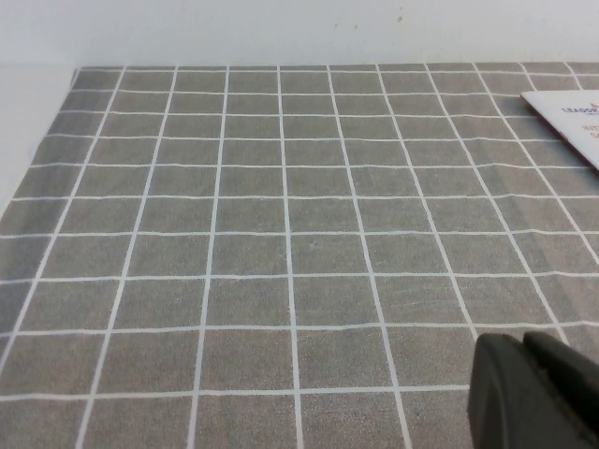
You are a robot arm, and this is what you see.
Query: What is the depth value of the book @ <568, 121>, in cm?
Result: 50.0 cm
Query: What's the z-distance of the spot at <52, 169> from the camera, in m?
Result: 0.440 m
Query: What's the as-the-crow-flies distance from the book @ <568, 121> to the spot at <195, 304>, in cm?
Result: 36.9 cm
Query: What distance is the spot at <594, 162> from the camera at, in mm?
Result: 451 mm
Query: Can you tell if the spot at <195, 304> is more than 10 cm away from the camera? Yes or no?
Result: yes
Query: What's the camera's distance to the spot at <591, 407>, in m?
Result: 0.085 m
